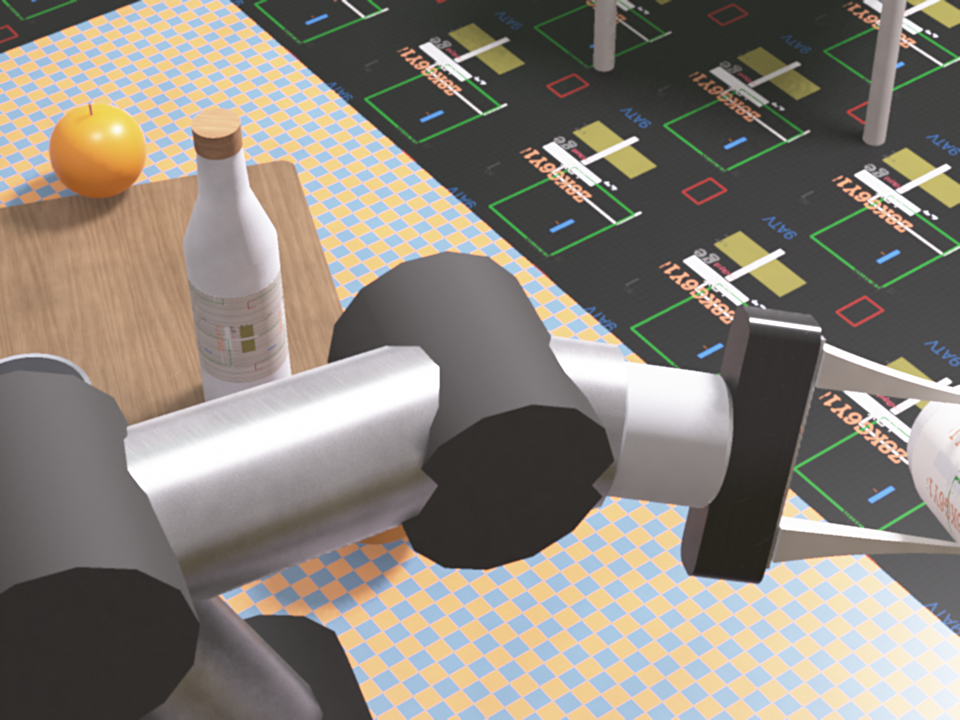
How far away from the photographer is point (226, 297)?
4.340ft

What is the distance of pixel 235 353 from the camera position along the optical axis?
4.449 ft

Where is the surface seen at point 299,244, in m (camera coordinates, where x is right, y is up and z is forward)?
(-0.134, 0.086, 1.540)

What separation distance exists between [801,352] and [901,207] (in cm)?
160.7

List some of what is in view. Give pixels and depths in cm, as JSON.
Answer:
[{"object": "bottle", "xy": [232, 267], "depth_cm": 130.7}]

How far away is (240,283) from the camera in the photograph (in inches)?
51.82

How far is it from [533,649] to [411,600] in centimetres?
8.5

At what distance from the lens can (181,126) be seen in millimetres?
1649

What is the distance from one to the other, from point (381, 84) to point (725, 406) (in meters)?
1.815

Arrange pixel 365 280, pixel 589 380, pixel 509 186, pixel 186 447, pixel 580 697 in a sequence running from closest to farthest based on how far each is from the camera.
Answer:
pixel 186 447
pixel 589 380
pixel 580 697
pixel 365 280
pixel 509 186

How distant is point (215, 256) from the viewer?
1.304 metres

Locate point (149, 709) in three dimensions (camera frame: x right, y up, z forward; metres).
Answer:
(-0.137, -0.145, 0.860)

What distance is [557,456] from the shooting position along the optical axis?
3.209ft

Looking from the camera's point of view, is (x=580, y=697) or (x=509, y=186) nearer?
(x=580, y=697)

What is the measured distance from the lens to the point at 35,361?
1313 mm

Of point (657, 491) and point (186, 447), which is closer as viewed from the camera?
point (186, 447)

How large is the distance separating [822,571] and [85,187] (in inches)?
24.60

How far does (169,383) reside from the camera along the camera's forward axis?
1.433 meters
